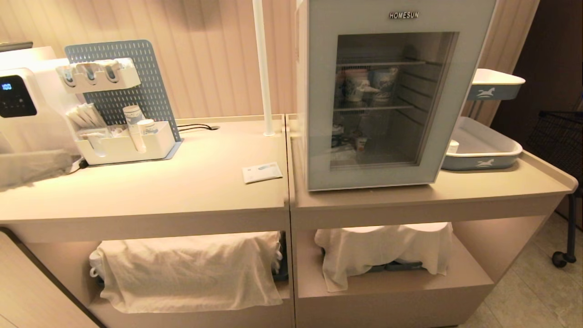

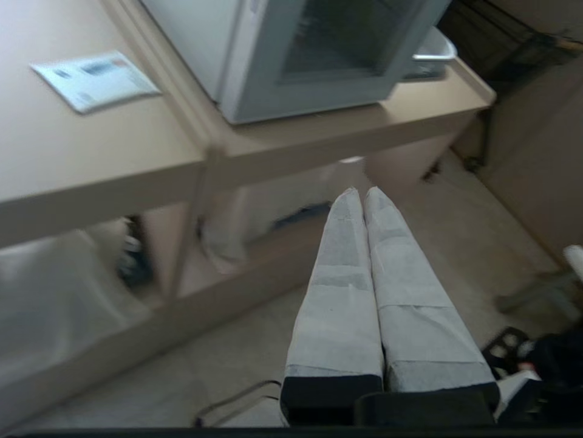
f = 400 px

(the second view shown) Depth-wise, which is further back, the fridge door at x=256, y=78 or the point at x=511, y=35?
The point at x=511, y=35

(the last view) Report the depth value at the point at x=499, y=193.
234.3 cm

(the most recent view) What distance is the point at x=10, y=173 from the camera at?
45.5 cm

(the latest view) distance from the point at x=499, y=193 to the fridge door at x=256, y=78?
223.8 cm

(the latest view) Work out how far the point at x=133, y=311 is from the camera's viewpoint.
89.1 cm

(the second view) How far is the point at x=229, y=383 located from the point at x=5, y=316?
71.9 cm

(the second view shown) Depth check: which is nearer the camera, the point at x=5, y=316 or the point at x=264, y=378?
The point at x=5, y=316

